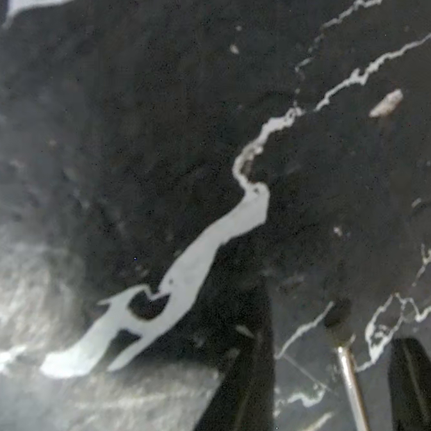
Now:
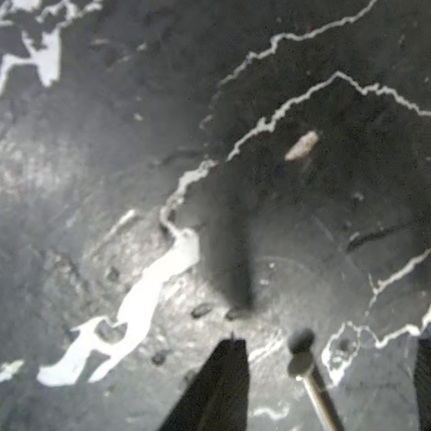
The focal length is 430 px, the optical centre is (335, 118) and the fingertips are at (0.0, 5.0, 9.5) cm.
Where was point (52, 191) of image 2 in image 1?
[115, 126]
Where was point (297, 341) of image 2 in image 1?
[344, 315]
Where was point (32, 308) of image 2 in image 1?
[53, 276]
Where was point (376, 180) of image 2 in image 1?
out of view
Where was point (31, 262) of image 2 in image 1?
[65, 215]
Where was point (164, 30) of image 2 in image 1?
out of view
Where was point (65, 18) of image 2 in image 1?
out of view
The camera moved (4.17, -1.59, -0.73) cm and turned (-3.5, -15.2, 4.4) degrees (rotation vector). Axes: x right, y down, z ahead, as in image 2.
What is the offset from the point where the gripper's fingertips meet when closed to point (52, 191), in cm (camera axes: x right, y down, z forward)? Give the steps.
Same point in image 1: (115, 126)
Lens distortion: small
With the camera's turn undone = (115, 126) rotated by (3.5, 15.2, -4.4) degrees = (245, 111)
Parallax in x = 245 − 52 = 193 px
Pixels from centre = 245 − 335 = -90 px
Depth = (focal length × move right − pixels from centre × move ahead) / parallax = (430 × 4.17 − (-90) × (-0.73)) / 193 = (1793.1 − 65.7) / 193 = 1727.4 / 193 = 9.0 cm
Right of the camera = (x − centre x) × depth / focal length = (52 − 335) × 9.0 / 430 = -5.9 cm
Down from the camera = (y − centre y) × depth / focal length = (191 − 118) × 9.0 / 430 = 1.5 cm
Offset = (right, down, depth) − fingertips = (-5.9, 1.5, 9.0) − (0.0, 5.0, 9.5) = (-5.9, -3.5, -0.5) cm
Would the fingertips close on that exact spot? no
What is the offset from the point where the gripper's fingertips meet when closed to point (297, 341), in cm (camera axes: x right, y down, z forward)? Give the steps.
Same point in image 1: (344, 315)
Lens distortion: small
With the camera's turn undone = (344, 315) rotated by (3.5, 15.2, -4.4) degrees = (474, 286)
Parallax in x = 474 − 297 = 177 px
Pixels from centre = 474 − 335 = 139 px
Depth = (focal length × move right − pixels from centre × move ahead) / parallax = (430 × 4.17 − 139 × (-0.73)) / 177 = (1793.1 − (-101.47)) / 177 = 1894.57 / 177 = 10.7 cm
Right of the camera ≈ -1.0 cm
Down from the camera ≈ 5.2 cm
Offset = (right, down, depth) − fingertips = (-1.0, 5.2, 10.7) − (0.0, 5.0, 9.5) = (-1.0, 0.2, 1.2) cm
Would the fingertips close on that exact spot? maybe
